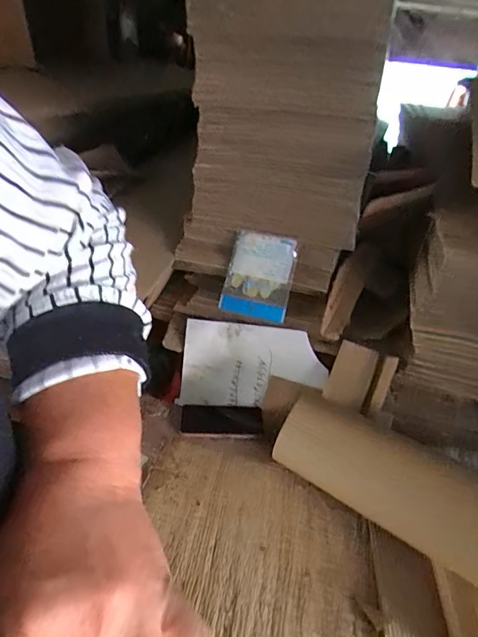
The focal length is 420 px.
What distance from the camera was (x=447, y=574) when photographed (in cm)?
59.5

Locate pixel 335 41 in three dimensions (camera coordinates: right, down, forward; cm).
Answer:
(13.1, -37.7, 57.4)

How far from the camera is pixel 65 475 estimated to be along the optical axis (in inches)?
8.58

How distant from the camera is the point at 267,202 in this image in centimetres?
85.8

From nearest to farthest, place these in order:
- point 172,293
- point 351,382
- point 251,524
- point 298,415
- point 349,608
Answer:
point 349,608 < point 251,524 < point 298,415 < point 351,382 < point 172,293

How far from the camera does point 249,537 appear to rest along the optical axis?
67.2cm

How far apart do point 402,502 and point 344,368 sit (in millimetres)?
288

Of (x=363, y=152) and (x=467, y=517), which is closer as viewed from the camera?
(x=467, y=517)

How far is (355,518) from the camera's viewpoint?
2.293 ft

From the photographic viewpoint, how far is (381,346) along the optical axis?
86.1 cm

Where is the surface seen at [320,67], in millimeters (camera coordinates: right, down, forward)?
(122, -375, 631)

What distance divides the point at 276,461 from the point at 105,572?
24.68 inches

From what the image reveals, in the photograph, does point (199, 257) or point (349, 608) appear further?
point (199, 257)

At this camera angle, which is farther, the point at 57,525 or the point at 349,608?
the point at 349,608

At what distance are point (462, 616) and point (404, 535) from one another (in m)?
0.113

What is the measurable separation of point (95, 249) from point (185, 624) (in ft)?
0.761

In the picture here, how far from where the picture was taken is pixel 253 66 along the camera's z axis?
2.235 ft

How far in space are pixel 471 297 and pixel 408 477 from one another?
335 mm

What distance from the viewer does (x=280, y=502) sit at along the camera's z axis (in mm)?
722

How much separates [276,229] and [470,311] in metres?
0.392

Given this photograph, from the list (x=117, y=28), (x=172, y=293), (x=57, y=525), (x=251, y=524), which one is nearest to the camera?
(x=57, y=525)

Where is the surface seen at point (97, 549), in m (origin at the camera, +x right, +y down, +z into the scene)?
(-0.065, 0.106, 0.193)

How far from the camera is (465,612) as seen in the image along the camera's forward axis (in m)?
0.563
